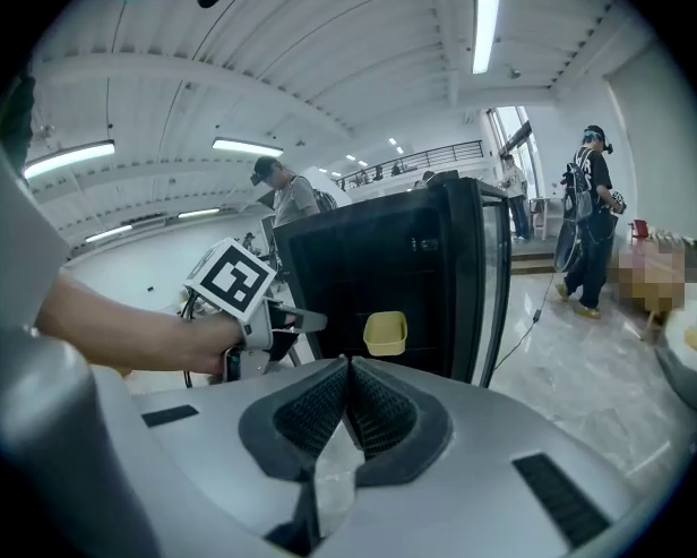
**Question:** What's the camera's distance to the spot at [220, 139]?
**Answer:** 152.3 cm

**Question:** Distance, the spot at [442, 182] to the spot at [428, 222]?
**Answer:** 8.5 cm

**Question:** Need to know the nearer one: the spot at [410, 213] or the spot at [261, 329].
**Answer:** the spot at [261, 329]

